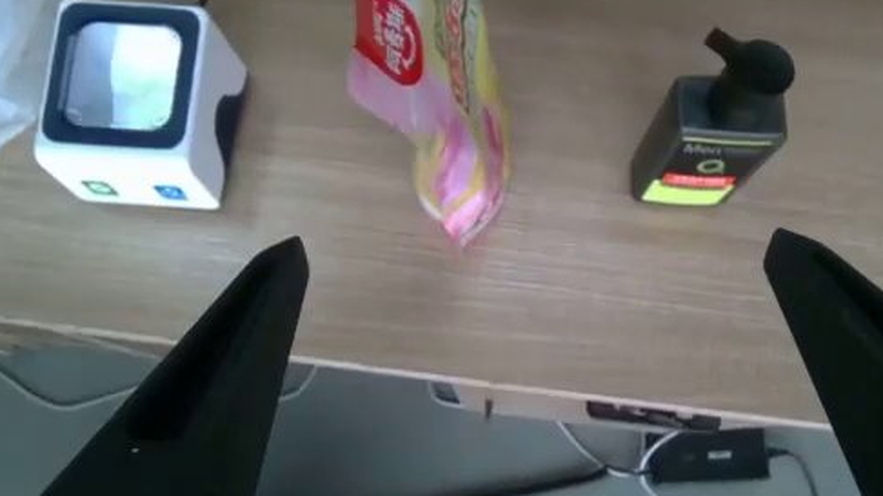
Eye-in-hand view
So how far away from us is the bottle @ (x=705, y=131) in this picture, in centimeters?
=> About 30.9 cm
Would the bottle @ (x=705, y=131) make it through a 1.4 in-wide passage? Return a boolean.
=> False
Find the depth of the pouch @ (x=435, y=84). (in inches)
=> About 9.3 in
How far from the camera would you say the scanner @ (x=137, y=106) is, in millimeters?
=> About 350 mm
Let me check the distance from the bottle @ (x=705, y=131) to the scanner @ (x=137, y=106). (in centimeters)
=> About 32.5 cm
